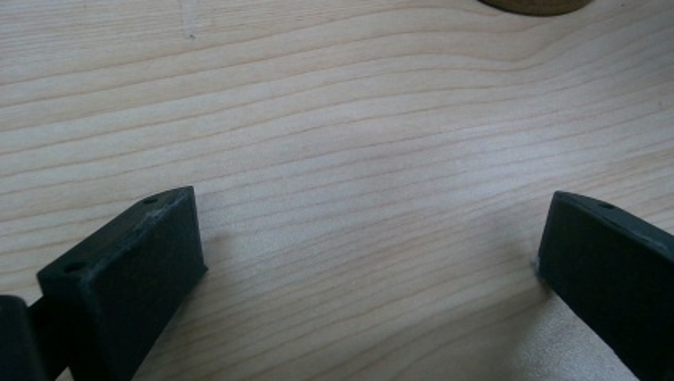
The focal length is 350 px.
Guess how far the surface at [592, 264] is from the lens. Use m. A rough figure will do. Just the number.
0.07
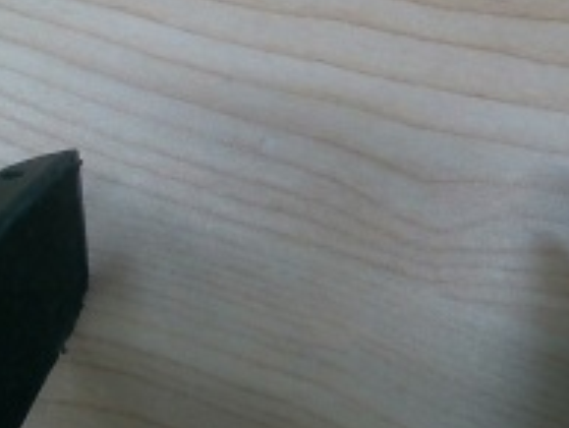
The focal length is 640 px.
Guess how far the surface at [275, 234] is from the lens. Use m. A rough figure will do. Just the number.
0.11
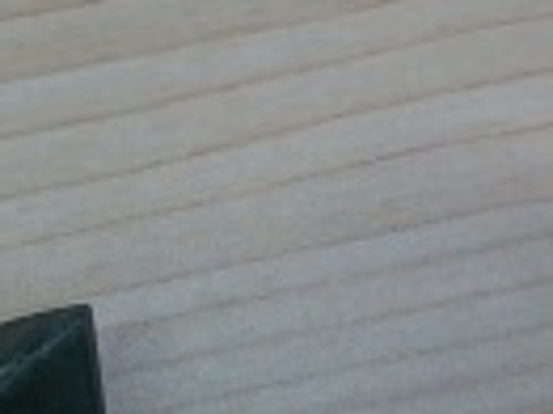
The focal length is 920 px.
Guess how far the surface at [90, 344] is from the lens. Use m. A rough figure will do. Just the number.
0.08
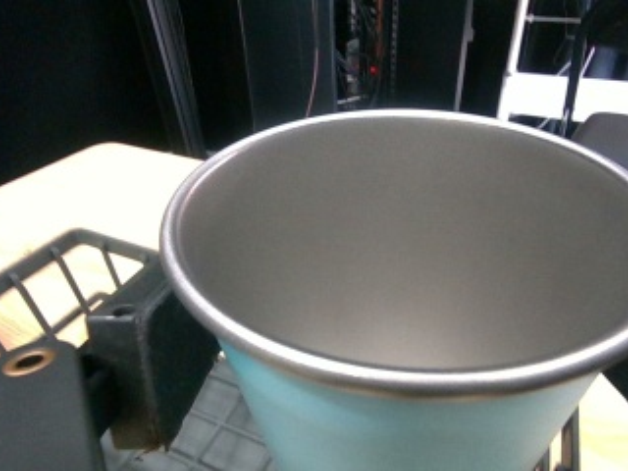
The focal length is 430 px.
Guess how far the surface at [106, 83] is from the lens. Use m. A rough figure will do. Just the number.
1.32
